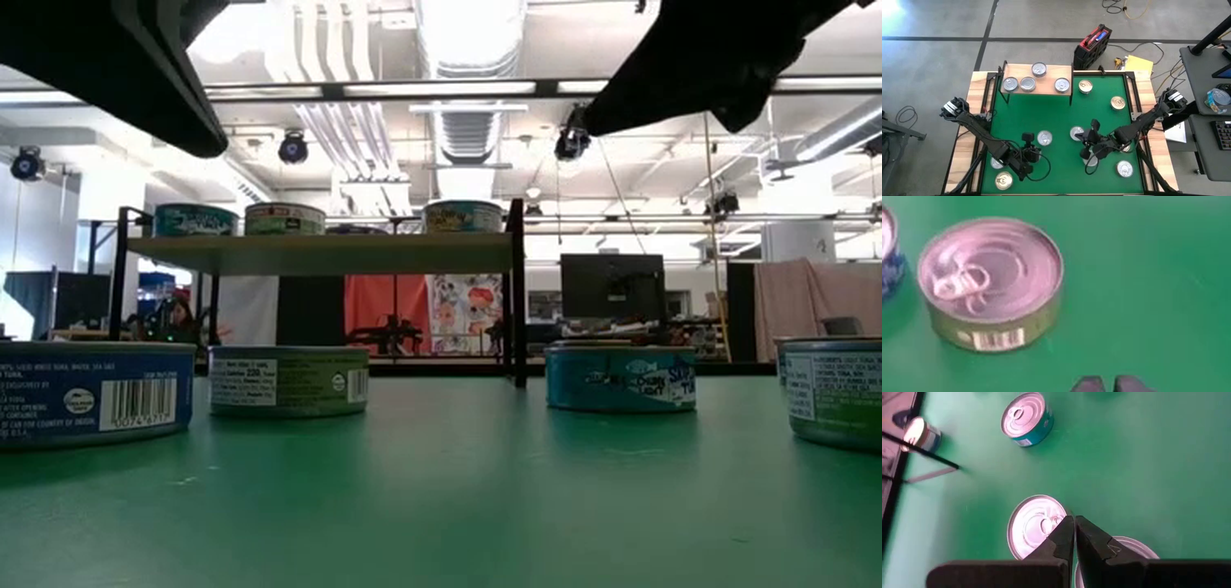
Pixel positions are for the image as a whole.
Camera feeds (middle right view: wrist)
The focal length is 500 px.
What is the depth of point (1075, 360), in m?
0.294
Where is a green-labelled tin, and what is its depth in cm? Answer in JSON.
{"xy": [989, 282], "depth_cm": 29.0}
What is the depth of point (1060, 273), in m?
0.295
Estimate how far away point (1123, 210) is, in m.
0.384
